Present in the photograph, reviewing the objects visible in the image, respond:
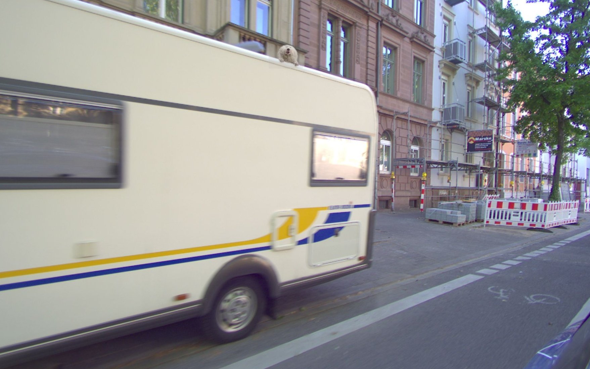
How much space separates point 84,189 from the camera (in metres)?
2.32

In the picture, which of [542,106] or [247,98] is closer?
[247,98]

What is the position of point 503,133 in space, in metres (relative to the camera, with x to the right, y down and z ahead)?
(13.25, -3.12, 21.88)

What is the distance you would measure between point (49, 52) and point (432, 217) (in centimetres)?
1338

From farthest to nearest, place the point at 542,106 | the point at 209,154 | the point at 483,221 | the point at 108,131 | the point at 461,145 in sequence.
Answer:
1. the point at 461,145
2. the point at 542,106
3. the point at 483,221
4. the point at 209,154
5. the point at 108,131

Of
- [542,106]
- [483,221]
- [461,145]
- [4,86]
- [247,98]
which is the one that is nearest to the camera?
[4,86]

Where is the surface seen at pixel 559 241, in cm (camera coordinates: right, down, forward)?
(778, 162, 1017)

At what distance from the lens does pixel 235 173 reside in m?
3.12

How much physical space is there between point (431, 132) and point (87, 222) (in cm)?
1833

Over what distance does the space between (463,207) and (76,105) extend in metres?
13.7

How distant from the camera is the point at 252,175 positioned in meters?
3.23

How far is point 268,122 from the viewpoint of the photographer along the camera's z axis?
333 cm

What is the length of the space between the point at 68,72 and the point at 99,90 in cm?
21

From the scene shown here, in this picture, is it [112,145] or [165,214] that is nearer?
[112,145]

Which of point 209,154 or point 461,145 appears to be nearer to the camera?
point 209,154

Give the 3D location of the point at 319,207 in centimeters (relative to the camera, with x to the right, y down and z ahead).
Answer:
(28, 25, 386)

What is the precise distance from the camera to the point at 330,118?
389 cm

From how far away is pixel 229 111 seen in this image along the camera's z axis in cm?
299

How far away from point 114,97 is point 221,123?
91cm

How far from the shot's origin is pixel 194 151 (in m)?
2.81

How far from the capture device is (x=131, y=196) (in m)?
2.53

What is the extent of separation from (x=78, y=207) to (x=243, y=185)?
54.1 inches

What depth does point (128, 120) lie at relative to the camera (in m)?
2.45
